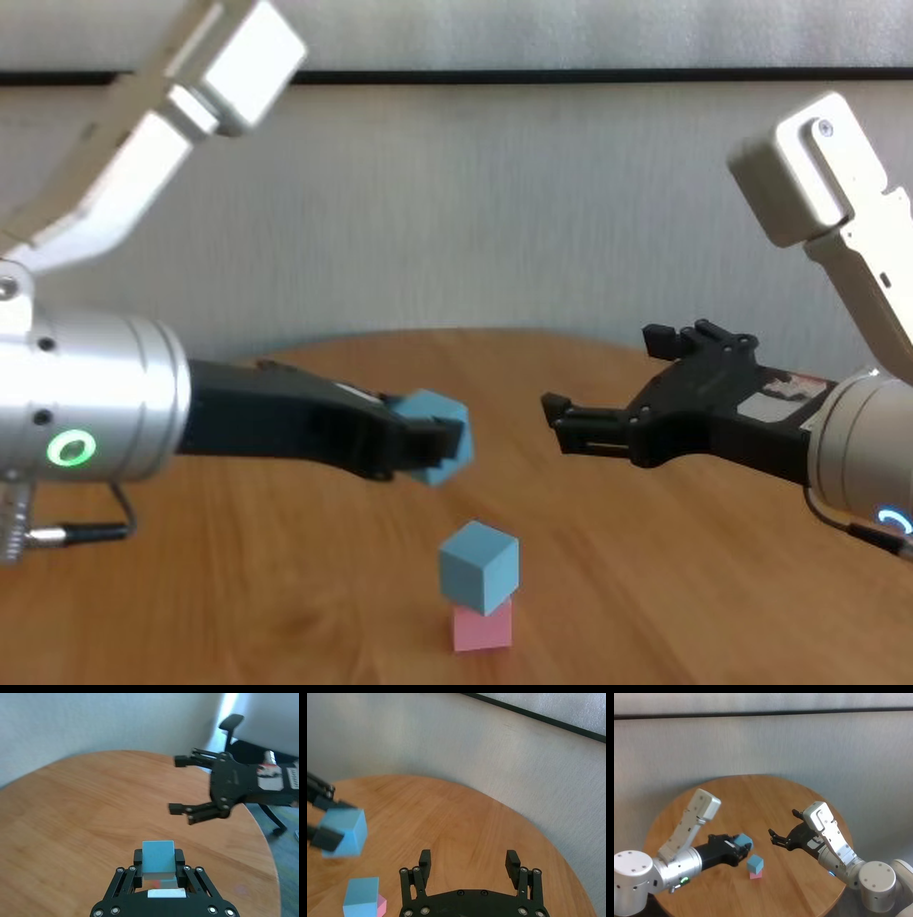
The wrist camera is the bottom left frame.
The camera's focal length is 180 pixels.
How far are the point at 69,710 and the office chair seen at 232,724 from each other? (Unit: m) 0.865 m
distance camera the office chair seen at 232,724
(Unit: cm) 98.7 cm
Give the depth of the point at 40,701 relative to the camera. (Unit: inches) 16.2 in
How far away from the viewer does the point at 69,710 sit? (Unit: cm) 46.8 cm
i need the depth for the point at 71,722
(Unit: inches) 19.2 in
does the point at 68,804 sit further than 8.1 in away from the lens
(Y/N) Y
